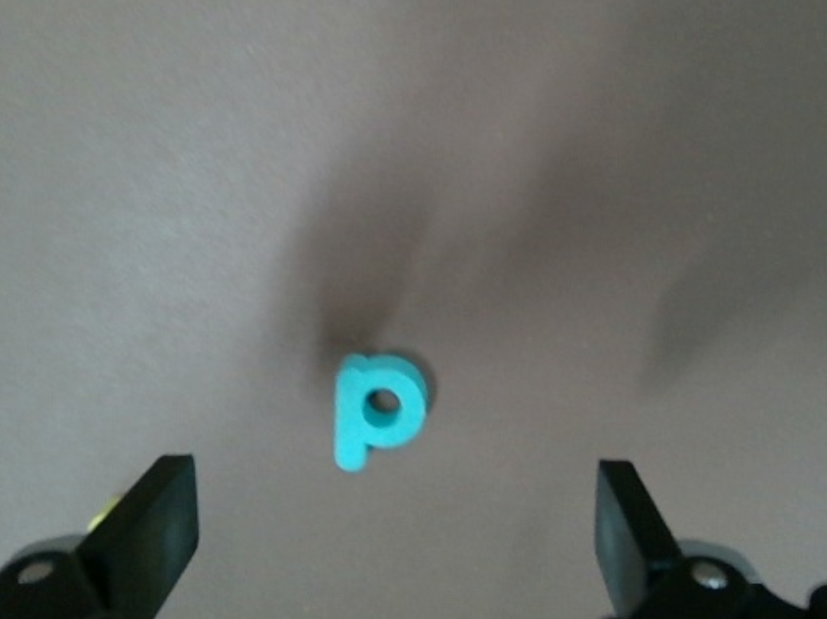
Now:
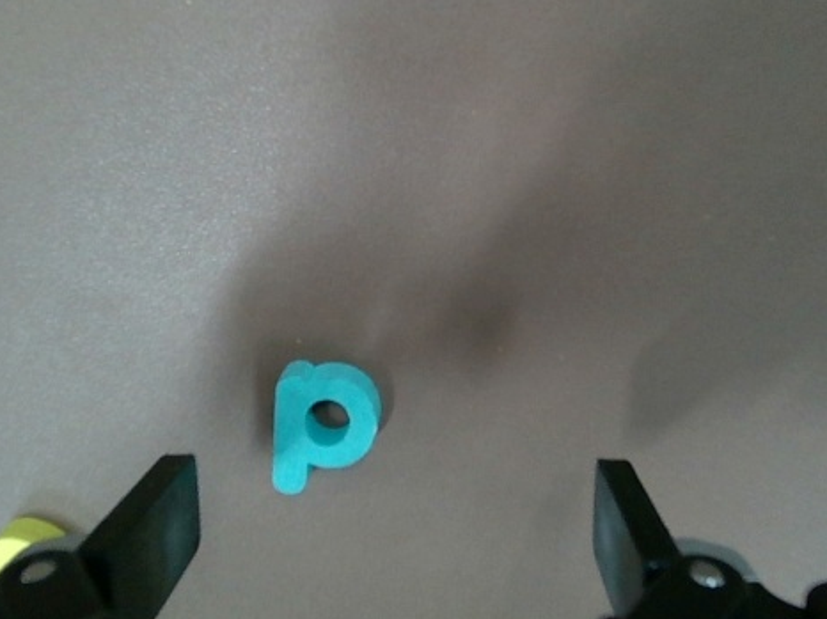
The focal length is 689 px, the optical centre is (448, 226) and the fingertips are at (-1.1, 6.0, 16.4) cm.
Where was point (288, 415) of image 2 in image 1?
[347, 402]
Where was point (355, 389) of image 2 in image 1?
[405, 379]
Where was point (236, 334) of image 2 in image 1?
[299, 319]
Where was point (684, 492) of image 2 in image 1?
[692, 456]
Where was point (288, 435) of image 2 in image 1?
[347, 419]
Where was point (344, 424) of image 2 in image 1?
[397, 409]
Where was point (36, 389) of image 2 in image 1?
[128, 385]
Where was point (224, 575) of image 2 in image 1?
[296, 542]
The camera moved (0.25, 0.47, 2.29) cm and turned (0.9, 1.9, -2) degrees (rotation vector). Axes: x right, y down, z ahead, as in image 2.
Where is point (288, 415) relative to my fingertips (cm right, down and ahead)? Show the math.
Same point in image 1: (347, 402)
Lens distortion: small
Without the rotation = (347, 402) rotated by (-0.9, -1.9, 2) degrees = (317, 411)
Shift in x = 317 - 288 = 29 px
Pixels from centre = 317 - 448 = -131 px
Depth = (focal length * move right - pixels from centre * move ahead) / shift = (689 * 0.25 - (-131) * 2.29) / 29 = (172.25 - (-299.99)) / 29 = 472.24 / 29 = 16.3 cm
Right of the camera = (x - centre x) * depth / focal length = (288 - 448) * 16.3 / 689 = -3.8 cm
Down from the camera = (y - centre y) * depth / focal length = (415 - 226) * 16.3 / 689 = 4.5 cm
Offset = (right, down, depth) - fingertips = (-3.8, 4.5, 16.3) - (-1.1, 6.0, 16.4) = (-2.7, -1.5, -0.1) cm
Would closing now pinch that exact spot? maybe
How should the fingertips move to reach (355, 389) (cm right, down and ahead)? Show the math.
Same point in image 1: (405, 379)
Lens distortion: small
Without the rotation = (405, 379) rotated by (-0.9, -1.9, 2) degrees = (376, 389)
Shift in x = 376 - 355 = 21 px
Pixels from centre = 376 - 448 = -72 px
Depth = (focal length * move right - pixels from centre * move ahead) / shift = (689 * 0.25 - (-72) * 2.29) / 21 = (172.25 - (-164.88)) / 21 = 337.13 / 21 = 16.1 cm
Right of the camera = (x - centre x) * depth / focal length = (355 - 448) * 16.1 / 689 = -2.2 cm
Down from the camera = (y - centre y) * depth / focal length = (389 - 226) * 16.1 / 689 = 3.8 cm
Offset = (right, down, depth) - fingertips = (-2.2, 3.8, 16.1) - (-1.1, 6.0, 16.4) = (-1.1, -2.2, -0.3) cm
Would closing now pinch that exact spot? no
